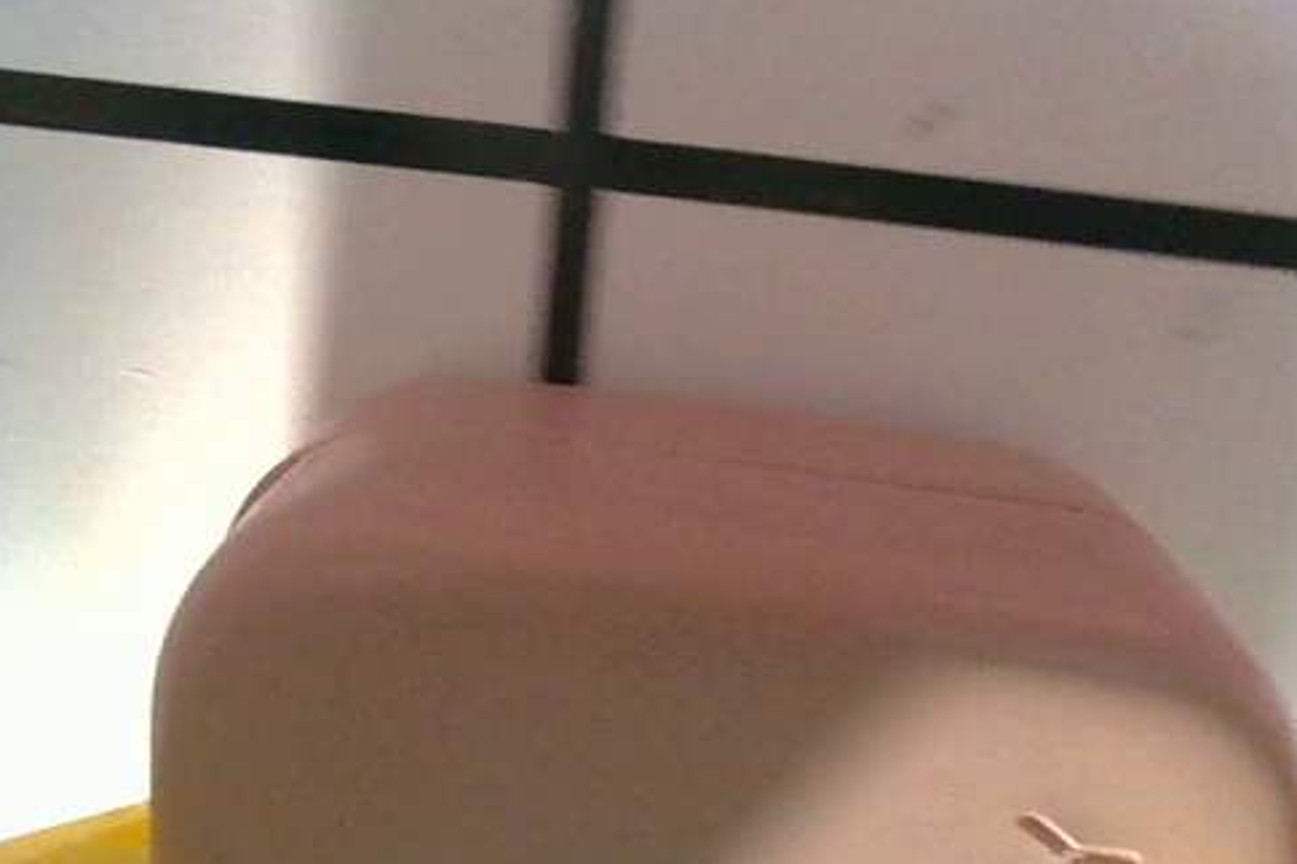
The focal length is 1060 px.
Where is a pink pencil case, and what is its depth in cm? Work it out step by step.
Location: (688, 688)
Endpoints: (153, 722), (1287, 722)
Size in pixels = 1287 - 153 = 1134 px
Actual size ~ 6.2 cm
Distance = focal length * actual size / size in pixels = 1060 * 6.2 / 1134 = 5.8 cm
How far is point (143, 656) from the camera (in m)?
0.092
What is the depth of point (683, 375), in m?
0.082
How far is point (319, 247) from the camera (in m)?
0.080
